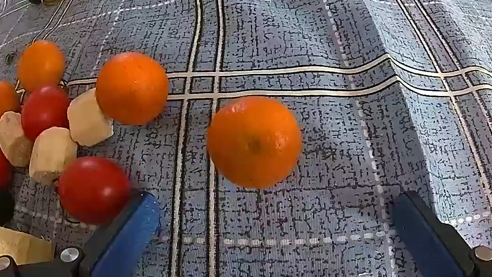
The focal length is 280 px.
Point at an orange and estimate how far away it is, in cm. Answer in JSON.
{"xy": [253, 138], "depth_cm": 9.7}
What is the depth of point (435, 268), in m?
0.068
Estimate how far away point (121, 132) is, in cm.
13.1
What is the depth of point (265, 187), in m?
0.106
